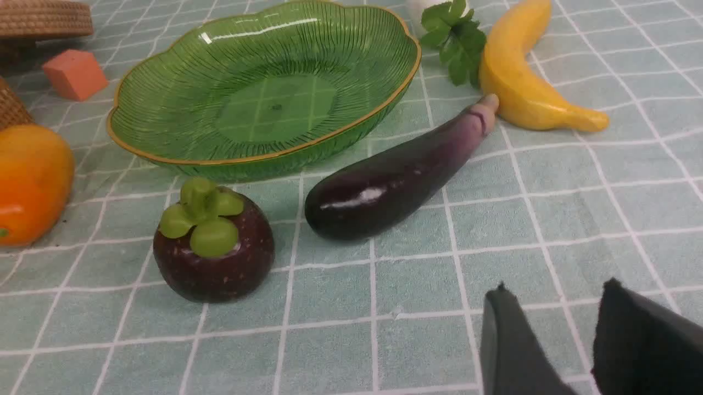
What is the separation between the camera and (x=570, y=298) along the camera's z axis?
252mm

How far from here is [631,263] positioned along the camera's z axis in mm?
262

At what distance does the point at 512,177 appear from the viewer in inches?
12.65

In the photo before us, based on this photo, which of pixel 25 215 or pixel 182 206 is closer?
pixel 182 206

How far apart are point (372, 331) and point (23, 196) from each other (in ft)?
0.787

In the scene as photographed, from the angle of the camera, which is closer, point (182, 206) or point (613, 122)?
point (182, 206)

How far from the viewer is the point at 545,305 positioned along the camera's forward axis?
0.826 feet

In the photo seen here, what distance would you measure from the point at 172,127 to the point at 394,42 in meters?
0.202

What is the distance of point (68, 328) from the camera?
28.7 centimetres

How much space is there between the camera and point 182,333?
27.3 cm

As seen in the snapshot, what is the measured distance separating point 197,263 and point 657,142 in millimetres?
292

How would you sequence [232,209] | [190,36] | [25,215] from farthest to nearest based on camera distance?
[190,36] > [25,215] > [232,209]

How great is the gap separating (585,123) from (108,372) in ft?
1.059

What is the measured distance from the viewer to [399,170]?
0.945 feet

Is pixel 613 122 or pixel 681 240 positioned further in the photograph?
pixel 613 122

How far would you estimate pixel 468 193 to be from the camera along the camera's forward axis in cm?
31.7

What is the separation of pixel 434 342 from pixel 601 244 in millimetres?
109

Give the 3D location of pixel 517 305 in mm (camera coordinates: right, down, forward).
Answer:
(31, 20, 101)

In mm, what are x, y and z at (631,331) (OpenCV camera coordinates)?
(49, 23, 92)

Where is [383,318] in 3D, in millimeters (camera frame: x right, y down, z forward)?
(11, 58, 260)

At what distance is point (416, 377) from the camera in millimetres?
234

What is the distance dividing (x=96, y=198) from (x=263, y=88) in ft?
0.561

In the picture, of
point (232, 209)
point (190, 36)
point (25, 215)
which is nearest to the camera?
point (232, 209)
